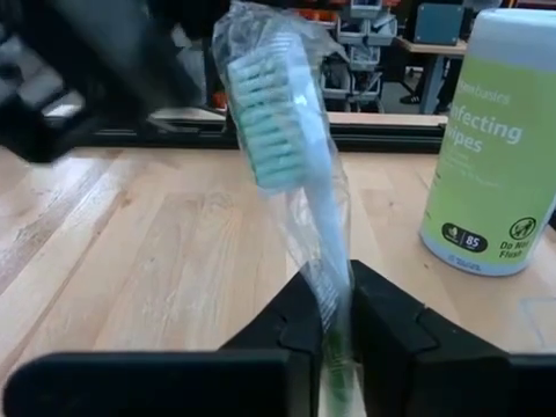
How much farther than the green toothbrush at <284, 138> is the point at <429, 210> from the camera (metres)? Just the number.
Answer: 0.268
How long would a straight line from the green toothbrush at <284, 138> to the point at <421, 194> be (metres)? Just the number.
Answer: 0.414
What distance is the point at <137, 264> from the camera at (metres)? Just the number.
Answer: 0.347
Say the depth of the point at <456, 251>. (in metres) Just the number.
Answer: 0.334
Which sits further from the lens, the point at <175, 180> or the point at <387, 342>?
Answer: point at <175, 180>
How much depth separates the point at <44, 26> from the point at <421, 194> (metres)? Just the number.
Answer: 0.365
